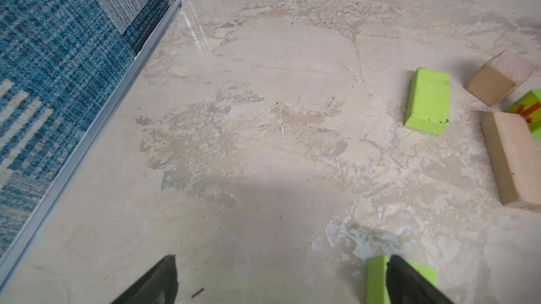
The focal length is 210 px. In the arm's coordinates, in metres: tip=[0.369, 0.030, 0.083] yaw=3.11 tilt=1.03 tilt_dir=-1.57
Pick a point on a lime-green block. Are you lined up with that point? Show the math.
Lime-green block: at (377, 288)
Where the gripper would land, going straight down: (287, 271)
Offset right in the picture ~ 0.052 m
Offset up in the picture ~ -0.008 m
Picture right, in the arm's axes = (cos(yaw), sin(yaw)) = (cos(3.11), sin(3.11)) = (-1.000, 0.032)
Picture up, in the arm's axes = (-sin(yaw), cos(yaw)) = (-0.032, -1.000)
Move = offset right * picture right + offset up * picture up = 0.052 * (-1.000, 0.032) + (-0.008) * (-0.032, -1.000) = (-0.052, 0.010) m
Goal = tip + move = (0.369, 0.030) + (-0.052, 0.010) = (0.317, 0.040) m
Distance to move = sqrt((-0.052)**2 + 0.010**2) = 0.053 m
Lined up (within 0.02 m)? 0.053 >= 0.02, so no
